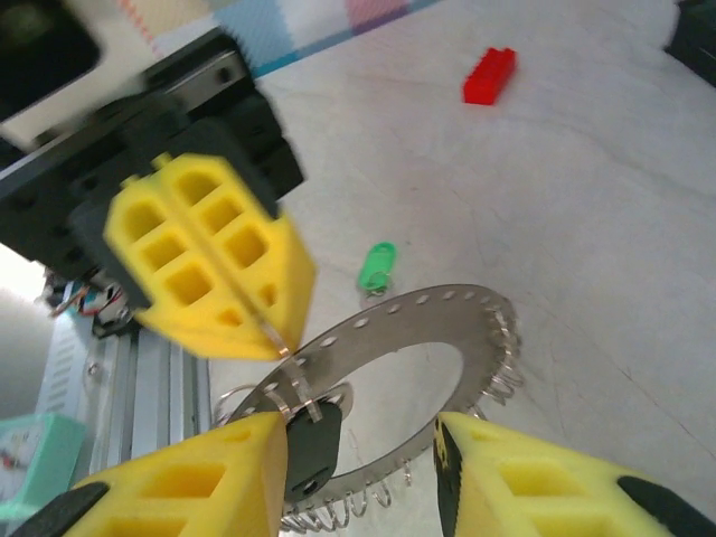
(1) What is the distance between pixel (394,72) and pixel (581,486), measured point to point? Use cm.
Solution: 51.6 centimetres
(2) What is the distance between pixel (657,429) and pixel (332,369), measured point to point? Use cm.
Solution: 19.9 centimetres
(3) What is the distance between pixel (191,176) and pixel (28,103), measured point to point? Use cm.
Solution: 4.7 centimetres
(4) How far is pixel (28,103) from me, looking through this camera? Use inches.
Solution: 4.7 inches
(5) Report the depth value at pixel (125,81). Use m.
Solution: 0.140 metres
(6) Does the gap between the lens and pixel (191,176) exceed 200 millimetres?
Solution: no
